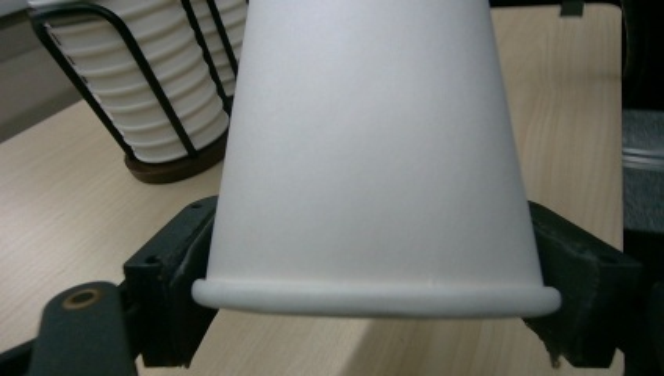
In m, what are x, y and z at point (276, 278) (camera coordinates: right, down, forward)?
(-0.010, 0.016, 0.062)

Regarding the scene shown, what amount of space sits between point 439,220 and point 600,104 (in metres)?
0.255

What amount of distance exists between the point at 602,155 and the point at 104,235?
334 millimetres

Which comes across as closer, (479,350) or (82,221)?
(479,350)

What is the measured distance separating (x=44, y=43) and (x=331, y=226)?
26.8 centimetres

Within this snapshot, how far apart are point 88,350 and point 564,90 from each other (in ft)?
1.042

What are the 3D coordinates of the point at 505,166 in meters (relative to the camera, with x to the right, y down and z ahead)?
(0.034, -0.004, 0.066)

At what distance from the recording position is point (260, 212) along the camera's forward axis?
67 millimetres

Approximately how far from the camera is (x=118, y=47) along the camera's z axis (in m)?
0.213

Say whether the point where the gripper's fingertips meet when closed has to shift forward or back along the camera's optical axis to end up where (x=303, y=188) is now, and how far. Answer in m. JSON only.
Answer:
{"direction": "back", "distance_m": 0.048}

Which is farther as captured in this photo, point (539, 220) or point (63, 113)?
point (63, 113)

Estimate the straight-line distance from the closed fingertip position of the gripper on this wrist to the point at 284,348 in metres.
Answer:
0.087

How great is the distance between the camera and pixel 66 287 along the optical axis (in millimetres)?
213

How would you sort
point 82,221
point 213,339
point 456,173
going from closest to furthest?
point 456,173 < point 213,339 < point 82,221

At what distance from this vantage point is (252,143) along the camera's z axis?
71mm

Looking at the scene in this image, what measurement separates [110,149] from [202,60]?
15.3 centimetres

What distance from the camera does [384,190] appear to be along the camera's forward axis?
63 mm

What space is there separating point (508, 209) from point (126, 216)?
26.7 centimetres

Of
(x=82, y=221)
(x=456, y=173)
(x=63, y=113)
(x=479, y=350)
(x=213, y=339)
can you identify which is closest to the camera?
(x=456, y=173)

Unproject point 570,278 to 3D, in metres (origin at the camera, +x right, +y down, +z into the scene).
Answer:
(0.047, 0.018, 0.066)

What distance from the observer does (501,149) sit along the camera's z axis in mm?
67

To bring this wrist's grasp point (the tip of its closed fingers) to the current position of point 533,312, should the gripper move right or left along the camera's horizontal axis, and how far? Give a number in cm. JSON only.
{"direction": "right", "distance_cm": 2.6}

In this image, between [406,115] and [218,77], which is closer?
[406,115]

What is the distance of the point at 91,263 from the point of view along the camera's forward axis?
22.5 cm

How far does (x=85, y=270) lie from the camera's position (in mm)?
221

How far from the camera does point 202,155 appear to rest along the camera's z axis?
0.891ft

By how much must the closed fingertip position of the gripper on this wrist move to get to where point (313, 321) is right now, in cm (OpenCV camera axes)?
(-1.8, 5.7, 5.1)
